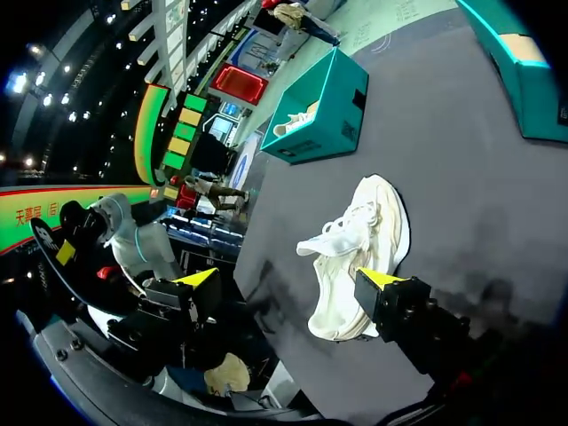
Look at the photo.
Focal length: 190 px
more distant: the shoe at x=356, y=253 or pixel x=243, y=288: Pixel x=243, y=288.
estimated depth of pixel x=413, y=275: 22.9 cm.
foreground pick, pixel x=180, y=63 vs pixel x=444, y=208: Pixel x=444, y=208.
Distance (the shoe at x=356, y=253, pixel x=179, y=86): 967.1 cm.
